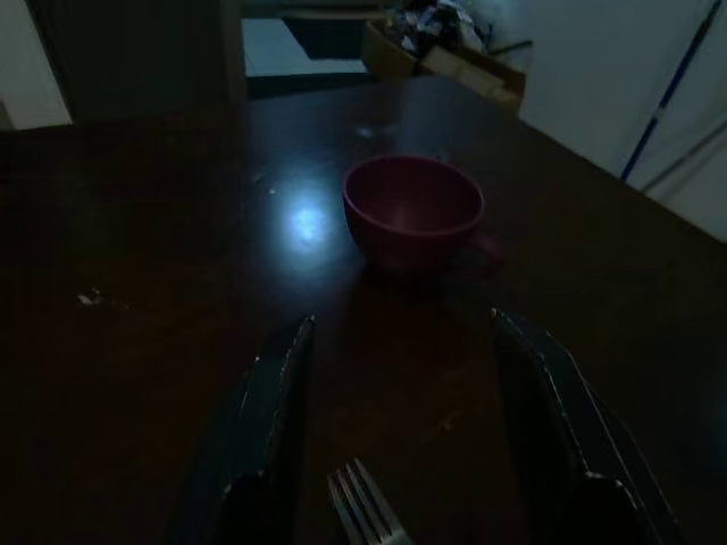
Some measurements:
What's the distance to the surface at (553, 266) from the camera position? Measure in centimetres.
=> Its depth is about 37.8 centimetres.
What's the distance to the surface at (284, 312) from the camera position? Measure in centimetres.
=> Its depth is about 31.6 centimetres.
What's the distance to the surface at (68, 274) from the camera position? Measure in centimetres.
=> Its depth is about 33.1 centimetres.
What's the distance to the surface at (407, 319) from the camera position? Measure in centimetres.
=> Its depth is about 32.2 centimetres.
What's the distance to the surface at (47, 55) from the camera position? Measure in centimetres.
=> Its depth is about 120.9 centimetres.
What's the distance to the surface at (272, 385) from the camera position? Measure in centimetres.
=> Its depth is about 8.0 centimetres.
